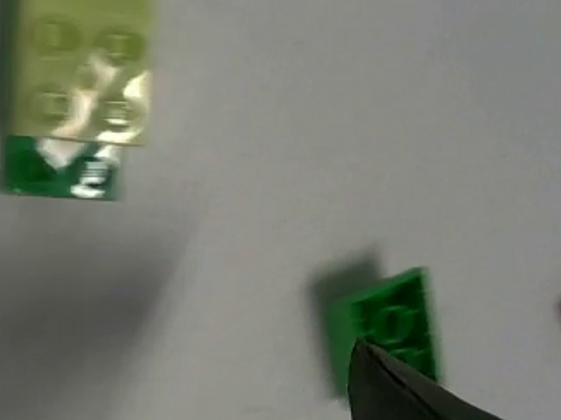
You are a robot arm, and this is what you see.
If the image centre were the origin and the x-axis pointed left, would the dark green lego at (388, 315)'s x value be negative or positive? negative
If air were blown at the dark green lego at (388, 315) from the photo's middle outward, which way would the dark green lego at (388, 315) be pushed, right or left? right
